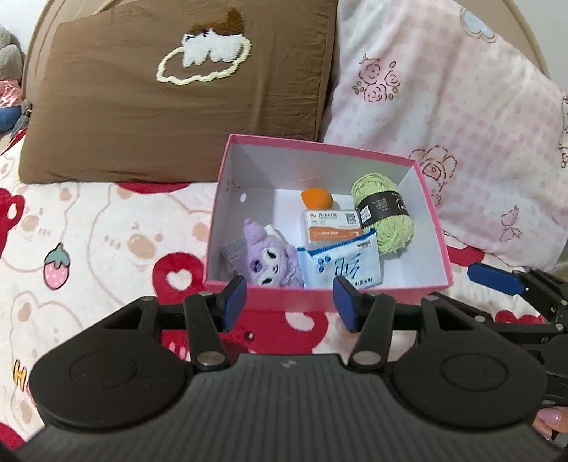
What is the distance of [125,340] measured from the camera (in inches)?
2.33

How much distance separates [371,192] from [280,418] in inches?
14.27

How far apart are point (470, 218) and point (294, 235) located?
0.33 metres

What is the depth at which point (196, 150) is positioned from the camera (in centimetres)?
37.1

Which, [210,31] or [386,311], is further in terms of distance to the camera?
[210,31]

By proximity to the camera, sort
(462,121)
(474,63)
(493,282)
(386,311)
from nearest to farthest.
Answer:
(386,311), (493,282), (474,63), (462,121)

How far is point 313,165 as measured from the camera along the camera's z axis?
385mm

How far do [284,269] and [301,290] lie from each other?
0.08 meters

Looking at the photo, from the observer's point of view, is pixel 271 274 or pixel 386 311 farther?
pixel 271 274

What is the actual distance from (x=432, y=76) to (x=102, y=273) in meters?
0.55

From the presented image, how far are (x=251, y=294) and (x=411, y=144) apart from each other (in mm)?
319

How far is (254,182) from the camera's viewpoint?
416 millimetres

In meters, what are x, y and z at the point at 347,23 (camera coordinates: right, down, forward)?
(0.091, -0.295, 0.313)

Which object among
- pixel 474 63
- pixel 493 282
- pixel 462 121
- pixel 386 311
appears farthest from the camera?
pixel 462 121

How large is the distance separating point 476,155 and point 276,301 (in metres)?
0.39

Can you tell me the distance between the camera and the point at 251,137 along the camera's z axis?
1.103 feet

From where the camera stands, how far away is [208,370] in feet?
0.19

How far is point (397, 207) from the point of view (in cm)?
35.7

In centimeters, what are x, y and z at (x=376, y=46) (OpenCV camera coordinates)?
(12.6, -24.2, 29.8)

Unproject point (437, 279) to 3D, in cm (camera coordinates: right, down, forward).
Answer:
(19.2, 7.8, 29.4)

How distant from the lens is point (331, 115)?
0.41m

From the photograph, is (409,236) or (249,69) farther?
(409,236)

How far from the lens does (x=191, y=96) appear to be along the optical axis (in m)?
0.34
